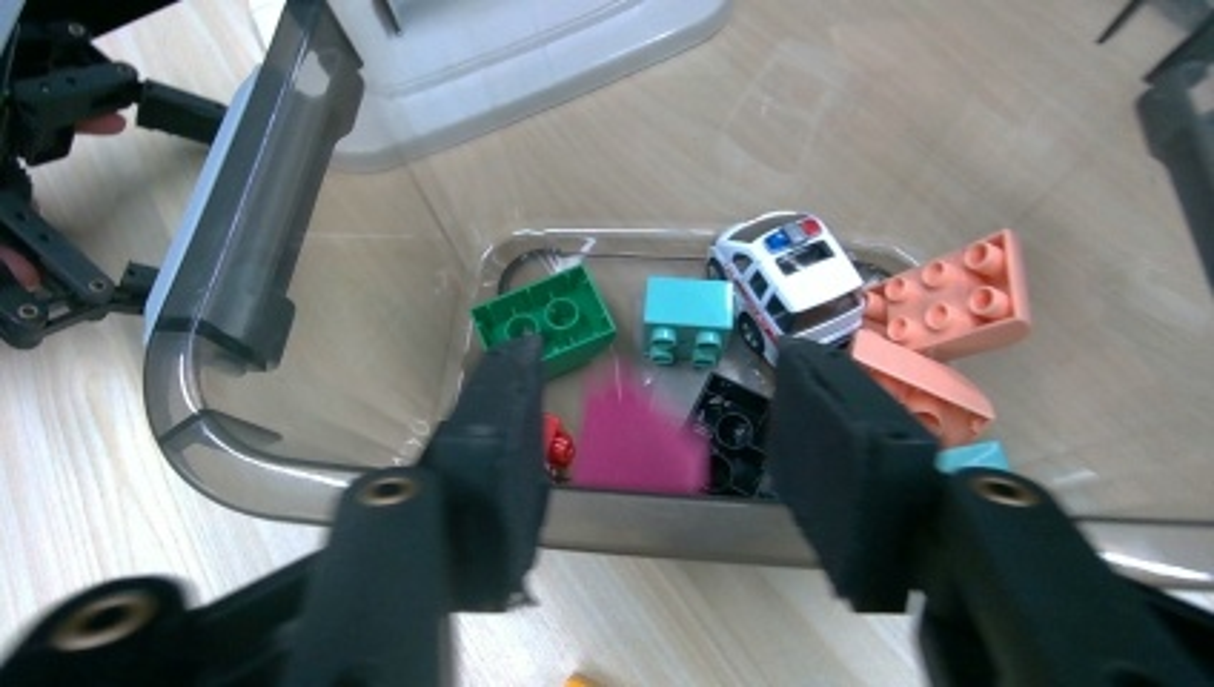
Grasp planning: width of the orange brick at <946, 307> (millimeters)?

47 millimeters

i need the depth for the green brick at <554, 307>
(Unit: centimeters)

23.9 centimeters

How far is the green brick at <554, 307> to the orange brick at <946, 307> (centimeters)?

13.8 centimeters

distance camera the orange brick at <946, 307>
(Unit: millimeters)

208 millimeters

